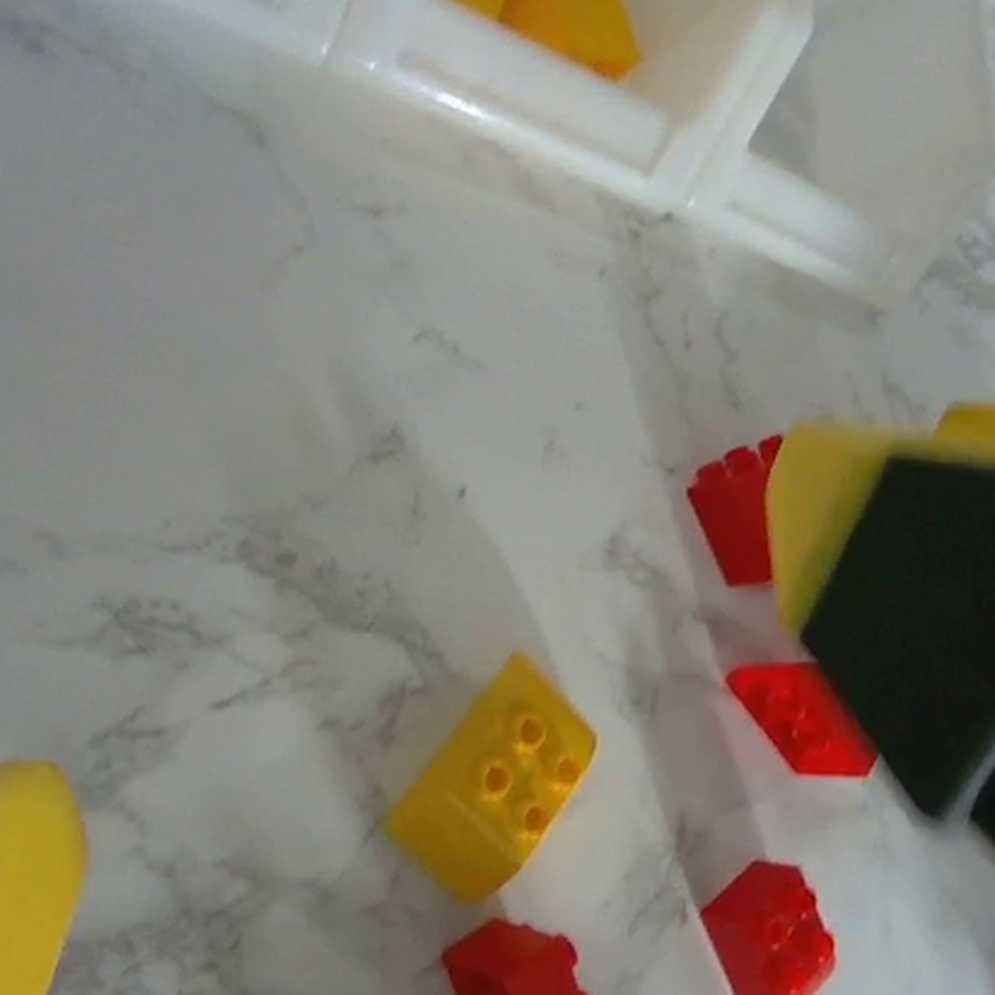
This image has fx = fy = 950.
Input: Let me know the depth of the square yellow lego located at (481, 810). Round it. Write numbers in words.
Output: twenty-four centimetres
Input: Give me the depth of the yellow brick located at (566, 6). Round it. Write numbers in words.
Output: twenty-nine centimetres
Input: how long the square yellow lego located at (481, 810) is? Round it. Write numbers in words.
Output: six centimetres
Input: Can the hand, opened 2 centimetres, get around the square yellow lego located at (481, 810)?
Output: no
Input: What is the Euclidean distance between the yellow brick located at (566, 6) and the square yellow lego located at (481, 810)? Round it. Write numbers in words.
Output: twenty-four centimetres
